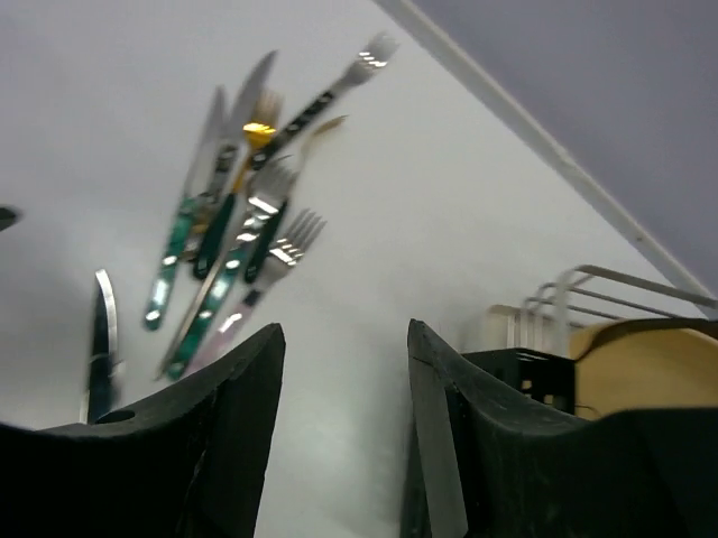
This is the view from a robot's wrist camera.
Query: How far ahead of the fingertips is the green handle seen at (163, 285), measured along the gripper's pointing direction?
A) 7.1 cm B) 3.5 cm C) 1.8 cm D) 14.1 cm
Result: D
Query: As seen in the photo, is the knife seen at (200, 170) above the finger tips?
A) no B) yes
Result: B
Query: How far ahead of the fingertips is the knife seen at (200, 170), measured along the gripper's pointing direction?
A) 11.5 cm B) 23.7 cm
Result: B
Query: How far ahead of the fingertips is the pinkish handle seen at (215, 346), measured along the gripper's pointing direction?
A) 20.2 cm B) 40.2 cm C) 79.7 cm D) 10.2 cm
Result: D
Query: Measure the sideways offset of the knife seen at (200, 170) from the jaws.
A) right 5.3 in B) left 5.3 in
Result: B
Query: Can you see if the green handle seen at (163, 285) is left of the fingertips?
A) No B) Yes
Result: B
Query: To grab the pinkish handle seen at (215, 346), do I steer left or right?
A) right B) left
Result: B
